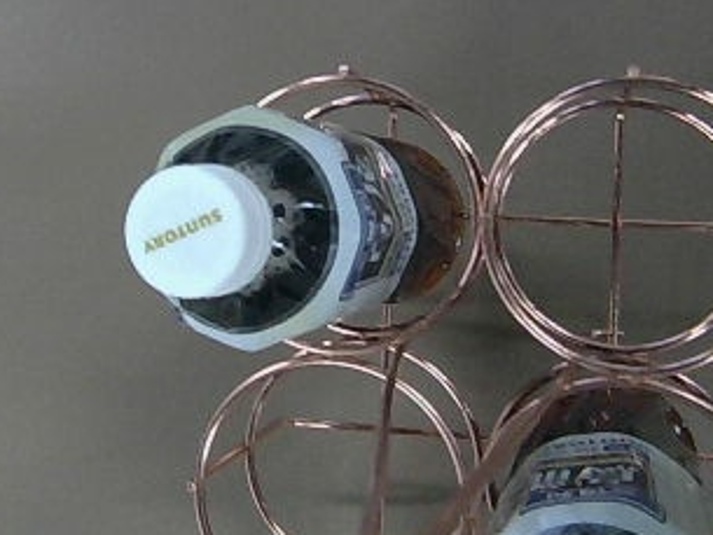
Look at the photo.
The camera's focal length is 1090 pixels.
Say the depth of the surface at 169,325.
Roughly 52.4 cm.
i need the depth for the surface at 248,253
The surface at 248,253 sits about 30.0 cm away.
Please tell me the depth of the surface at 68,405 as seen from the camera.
Looks like 52.8 cm.
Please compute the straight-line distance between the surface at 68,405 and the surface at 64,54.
Somewhere around 17.3 cm.
